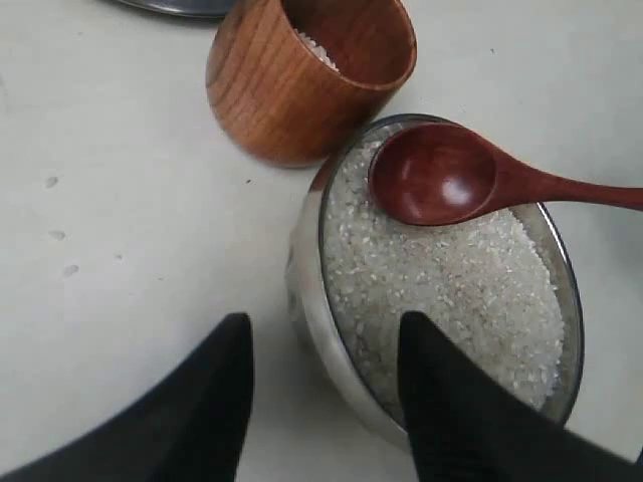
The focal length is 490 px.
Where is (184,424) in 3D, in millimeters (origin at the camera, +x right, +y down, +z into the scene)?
(-20, 30, 72)

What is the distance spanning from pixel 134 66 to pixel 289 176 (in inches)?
3.37

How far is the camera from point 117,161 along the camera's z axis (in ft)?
0.664

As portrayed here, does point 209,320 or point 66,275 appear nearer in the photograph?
point 66,275

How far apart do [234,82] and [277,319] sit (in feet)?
0.331

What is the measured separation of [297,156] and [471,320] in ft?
0.330

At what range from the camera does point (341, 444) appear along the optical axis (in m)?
0.212

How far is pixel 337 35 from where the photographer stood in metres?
0.236

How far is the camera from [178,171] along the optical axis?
21.5 centimetres

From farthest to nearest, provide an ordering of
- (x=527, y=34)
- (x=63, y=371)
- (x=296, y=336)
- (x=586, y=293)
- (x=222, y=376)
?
(x=527, y=34), (x=586, y=293), (x=296, y=336), (x=63, y=371), (x=222, y=376)

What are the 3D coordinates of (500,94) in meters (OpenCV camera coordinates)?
(0.137, -0.094, 0.378)

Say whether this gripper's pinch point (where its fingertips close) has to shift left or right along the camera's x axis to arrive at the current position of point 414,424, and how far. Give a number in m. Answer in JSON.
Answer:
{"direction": "right", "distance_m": 0.018}

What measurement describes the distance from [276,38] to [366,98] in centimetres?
3.9

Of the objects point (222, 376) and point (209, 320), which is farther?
point (209, 320)

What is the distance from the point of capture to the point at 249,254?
0.721 feet

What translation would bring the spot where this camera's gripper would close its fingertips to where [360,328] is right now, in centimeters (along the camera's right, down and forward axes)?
(1.2, 0.5, 4.5)

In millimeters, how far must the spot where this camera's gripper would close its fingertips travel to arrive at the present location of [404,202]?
93

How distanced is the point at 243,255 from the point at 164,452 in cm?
15.5

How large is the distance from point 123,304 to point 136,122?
3.10 inches

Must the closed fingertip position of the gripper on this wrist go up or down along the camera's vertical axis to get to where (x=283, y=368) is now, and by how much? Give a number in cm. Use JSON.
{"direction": "down", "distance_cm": 3.2}

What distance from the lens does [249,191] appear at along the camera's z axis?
0.758 ft

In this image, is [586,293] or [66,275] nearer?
[66,275]

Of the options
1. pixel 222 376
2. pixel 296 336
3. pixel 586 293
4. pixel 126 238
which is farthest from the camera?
pixel 586 293

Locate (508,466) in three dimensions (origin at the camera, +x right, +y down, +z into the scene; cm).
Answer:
(2.3, 3.0, 6.0)

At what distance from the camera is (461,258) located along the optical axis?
21.8 centimetres

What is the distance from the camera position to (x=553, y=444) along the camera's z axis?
0.066 metres

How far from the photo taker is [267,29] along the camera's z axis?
174 millimetres
